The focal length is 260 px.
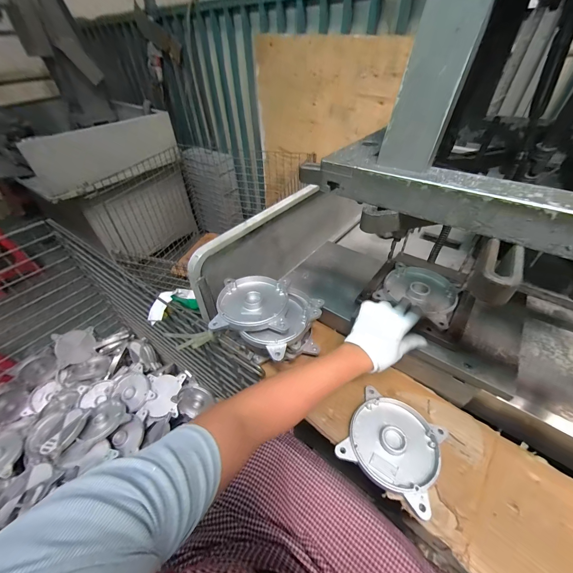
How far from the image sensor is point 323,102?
4.450ft

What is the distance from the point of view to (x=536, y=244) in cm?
24.0

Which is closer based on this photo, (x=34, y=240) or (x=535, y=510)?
(x=535, y=510)

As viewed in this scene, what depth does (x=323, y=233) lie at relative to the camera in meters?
0.895

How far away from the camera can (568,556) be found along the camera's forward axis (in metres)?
0.347

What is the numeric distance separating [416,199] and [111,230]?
5.721ft

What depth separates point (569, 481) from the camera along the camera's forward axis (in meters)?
0.401

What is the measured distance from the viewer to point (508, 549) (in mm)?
352

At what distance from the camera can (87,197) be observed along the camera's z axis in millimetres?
1340

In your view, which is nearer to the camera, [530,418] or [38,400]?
[530,418]

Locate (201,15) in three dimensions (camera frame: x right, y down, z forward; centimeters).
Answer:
(-51.6, -165.3, 157.6)

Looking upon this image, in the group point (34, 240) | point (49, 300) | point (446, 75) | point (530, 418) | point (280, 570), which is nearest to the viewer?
point (446, 75)

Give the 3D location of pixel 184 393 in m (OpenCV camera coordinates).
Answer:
(-0.339, 0.354, 0.857)

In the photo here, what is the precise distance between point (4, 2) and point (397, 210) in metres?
2.730

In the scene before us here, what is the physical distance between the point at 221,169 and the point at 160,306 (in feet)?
5.367

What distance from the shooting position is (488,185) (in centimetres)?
25.7

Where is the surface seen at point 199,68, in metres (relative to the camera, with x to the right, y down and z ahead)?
(-0.629, -1.577, 1.868)

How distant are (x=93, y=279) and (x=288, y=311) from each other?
0.981 metres

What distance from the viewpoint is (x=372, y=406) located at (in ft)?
1.585

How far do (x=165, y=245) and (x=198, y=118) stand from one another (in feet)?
3.907

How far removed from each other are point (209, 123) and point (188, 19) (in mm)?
601

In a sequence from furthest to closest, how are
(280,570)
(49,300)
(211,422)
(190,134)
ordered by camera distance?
(190,134)
(49,300)
(280,570)
(211,422)

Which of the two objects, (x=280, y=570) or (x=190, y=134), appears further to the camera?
(x=190, y=134)
